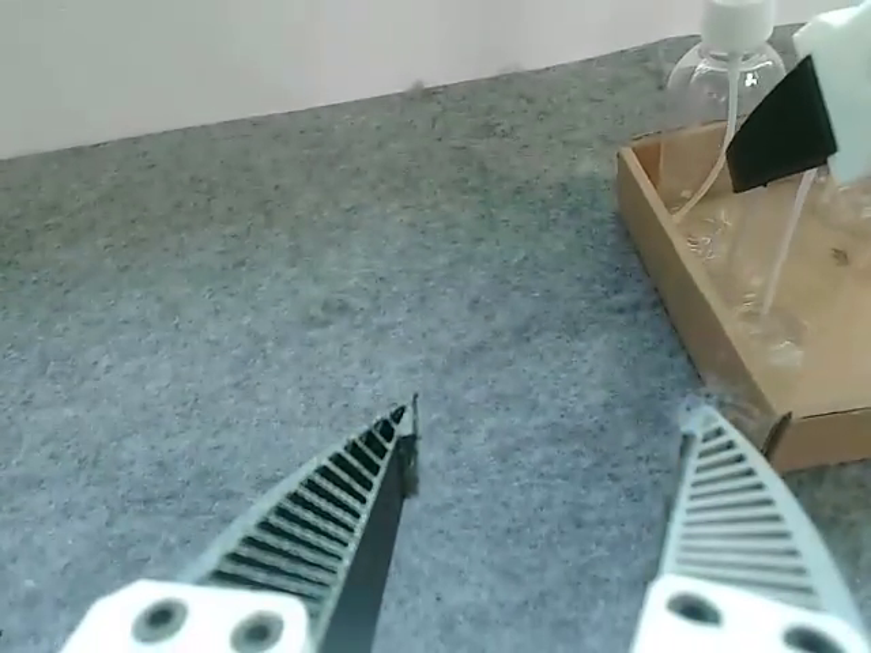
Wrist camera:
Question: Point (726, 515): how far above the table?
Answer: It's 12.5 cm up.

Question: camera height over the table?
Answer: It's 21.8 cm up.

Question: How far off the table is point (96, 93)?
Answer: Its height is 3.5 cm.

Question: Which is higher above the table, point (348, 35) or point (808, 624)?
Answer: It's point (808, 624).

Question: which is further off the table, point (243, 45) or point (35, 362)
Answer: It's point (243, 45).

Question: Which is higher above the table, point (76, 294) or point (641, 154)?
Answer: It's point (641, 154).

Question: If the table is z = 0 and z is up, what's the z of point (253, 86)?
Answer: It's 2.0 cm up.

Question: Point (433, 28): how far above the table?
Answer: It's 3.7 cm up.

